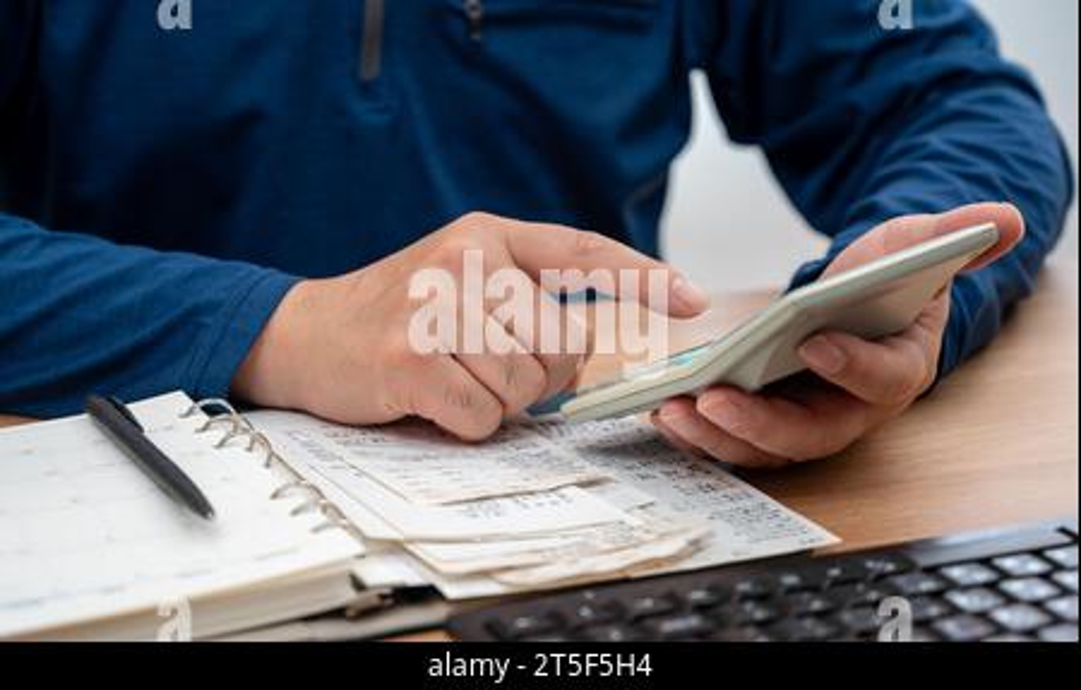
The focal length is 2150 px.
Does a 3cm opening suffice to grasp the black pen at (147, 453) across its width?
yes
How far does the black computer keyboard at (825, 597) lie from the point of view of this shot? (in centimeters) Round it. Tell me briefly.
That's 84cm.
